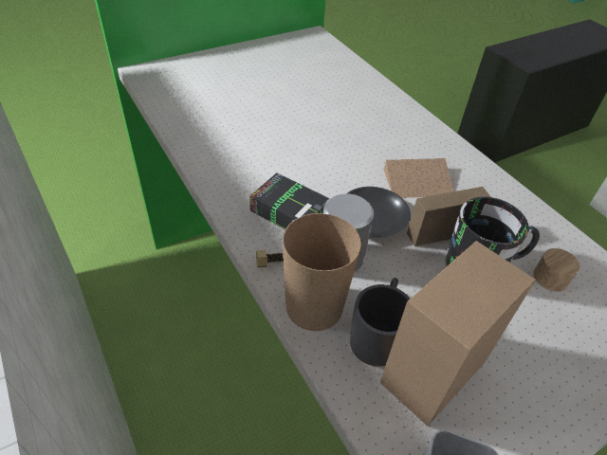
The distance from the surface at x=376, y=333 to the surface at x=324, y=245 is 153 millimeters.
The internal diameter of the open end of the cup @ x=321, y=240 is 98 millimeters.
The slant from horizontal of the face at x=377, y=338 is 90°.
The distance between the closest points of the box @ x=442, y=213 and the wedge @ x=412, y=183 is 66 millimeters.
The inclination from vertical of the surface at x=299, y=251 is 3°.
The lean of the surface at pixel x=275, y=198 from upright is 90°.
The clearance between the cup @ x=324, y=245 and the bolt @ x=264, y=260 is 46 millimeters.
